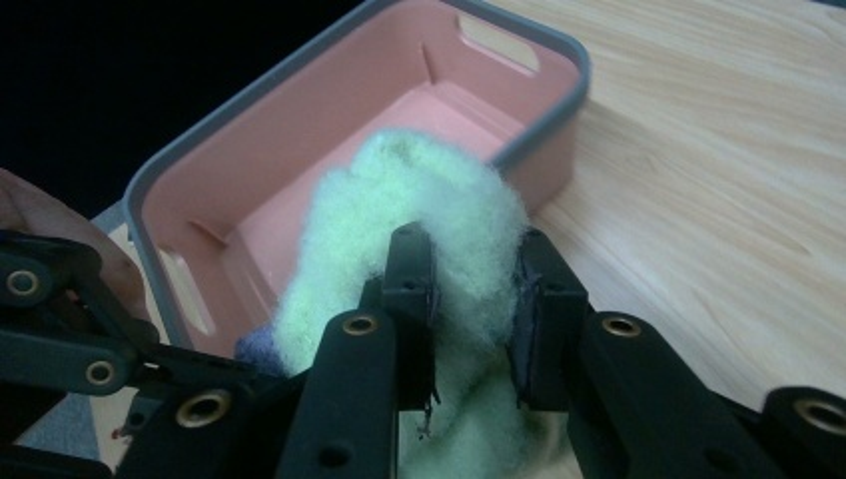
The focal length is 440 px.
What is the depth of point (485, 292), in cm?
8.7
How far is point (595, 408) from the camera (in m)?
0.061
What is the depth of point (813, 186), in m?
0.252
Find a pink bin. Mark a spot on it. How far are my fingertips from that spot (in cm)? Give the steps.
Where the fingertips would meet: pixel (456, 264), depth ≈ 11.2 cm
Pink bin: pixel (330, 110), depth ≈ 35.3 cm
Forward = object depth - fingertip depth = 35.3 - 11.2 = 24.1 cm
Right of the fingertips ≈ -8.4 cm
Down from the fingertips ≈ -11.1 cm
Straight-line distance = √(forward² + right² + down²) = √(24.1² + (-8.4)² + (-11.1)²) = 27.8 cm
